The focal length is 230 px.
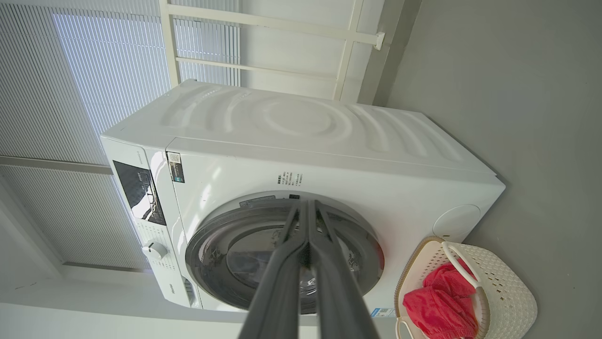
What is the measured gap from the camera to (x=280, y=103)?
2.185 feet

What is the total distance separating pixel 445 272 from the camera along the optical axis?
1.615 feet

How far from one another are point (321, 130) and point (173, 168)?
0.33 m

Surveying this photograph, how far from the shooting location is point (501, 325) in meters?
0.34

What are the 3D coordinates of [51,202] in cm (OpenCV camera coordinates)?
(-189.2, 26.0, 168.8)

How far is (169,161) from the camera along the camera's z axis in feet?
1.41

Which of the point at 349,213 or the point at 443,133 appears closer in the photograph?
the point at 349,213

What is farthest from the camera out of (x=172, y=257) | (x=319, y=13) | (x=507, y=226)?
(x=319, y=13)

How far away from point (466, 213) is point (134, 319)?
92.29 inches

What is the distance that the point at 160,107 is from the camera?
54.7 centimetres

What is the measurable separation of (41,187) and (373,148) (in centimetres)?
232.8

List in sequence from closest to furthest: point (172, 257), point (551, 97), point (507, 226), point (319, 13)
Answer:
point (551, 97) < point (507, 226) < point (172, 257) < point (319, 13)

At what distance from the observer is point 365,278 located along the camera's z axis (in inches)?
21.57

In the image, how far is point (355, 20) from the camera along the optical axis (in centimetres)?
99.7

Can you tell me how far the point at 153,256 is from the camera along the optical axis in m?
0.57

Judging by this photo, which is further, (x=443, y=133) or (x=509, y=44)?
(x=443, y=133)

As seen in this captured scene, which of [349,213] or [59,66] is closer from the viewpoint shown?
[349,213]

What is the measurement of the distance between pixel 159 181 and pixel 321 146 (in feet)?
1.09

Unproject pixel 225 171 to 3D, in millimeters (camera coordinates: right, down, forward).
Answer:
(-136, 6, 433)

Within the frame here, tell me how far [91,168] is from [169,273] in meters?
1.41

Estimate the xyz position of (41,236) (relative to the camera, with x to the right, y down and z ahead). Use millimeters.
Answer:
(-2192, 575, 1861)

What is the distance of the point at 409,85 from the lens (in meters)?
0.91

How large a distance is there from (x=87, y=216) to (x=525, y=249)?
2.50 meters
